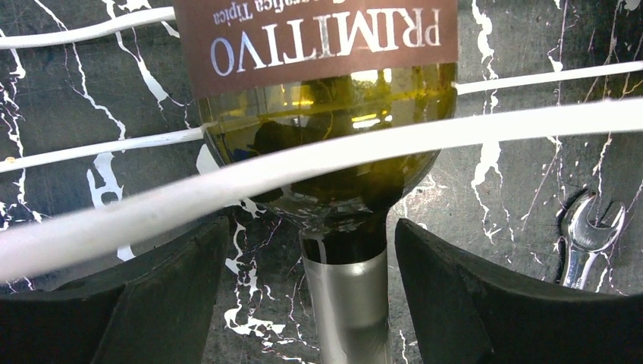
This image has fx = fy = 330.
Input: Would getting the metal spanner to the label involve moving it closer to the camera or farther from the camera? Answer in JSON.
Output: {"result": "closer"}
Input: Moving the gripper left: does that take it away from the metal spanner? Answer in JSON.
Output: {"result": true}
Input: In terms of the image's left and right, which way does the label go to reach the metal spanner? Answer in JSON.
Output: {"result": "right"}
